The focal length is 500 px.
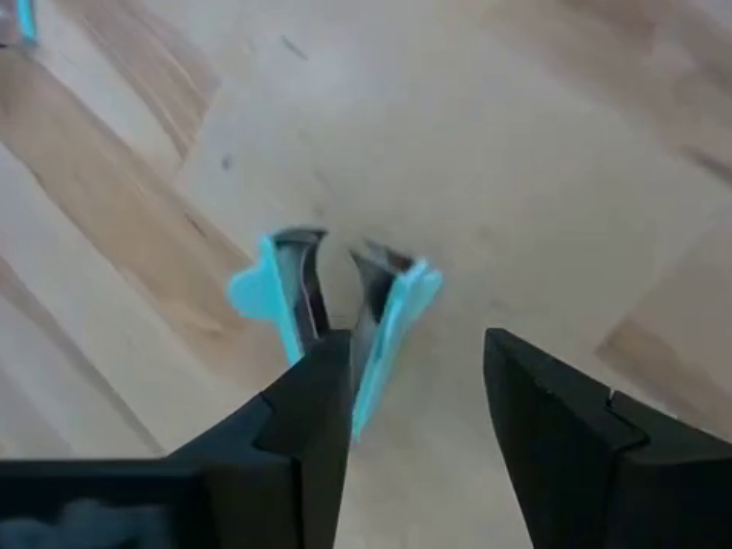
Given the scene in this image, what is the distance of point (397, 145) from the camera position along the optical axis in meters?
0.13

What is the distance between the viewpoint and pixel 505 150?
115 mm

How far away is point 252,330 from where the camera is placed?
0.16 meters

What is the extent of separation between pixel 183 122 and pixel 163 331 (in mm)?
74

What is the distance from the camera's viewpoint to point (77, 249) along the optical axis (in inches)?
7.85

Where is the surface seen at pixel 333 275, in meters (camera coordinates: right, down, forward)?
(-0.009, 0.000, 0.143)

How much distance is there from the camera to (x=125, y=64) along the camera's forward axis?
17.2cm

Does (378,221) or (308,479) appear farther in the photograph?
(378,221)

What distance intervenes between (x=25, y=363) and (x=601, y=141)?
0.823 feet

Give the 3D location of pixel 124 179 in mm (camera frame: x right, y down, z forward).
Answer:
(-87, -34, 180)

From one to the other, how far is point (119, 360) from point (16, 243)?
0.08 metres

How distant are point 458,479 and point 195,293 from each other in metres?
0.10

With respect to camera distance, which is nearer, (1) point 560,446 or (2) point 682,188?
(1) point 560,446

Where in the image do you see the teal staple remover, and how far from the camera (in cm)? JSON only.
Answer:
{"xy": [383, 340], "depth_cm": 13.0}

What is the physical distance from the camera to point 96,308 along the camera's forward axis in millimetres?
198

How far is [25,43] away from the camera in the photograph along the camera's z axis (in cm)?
19.7

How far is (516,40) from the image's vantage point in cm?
11.1

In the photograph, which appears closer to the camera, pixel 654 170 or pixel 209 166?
pixel 654 170
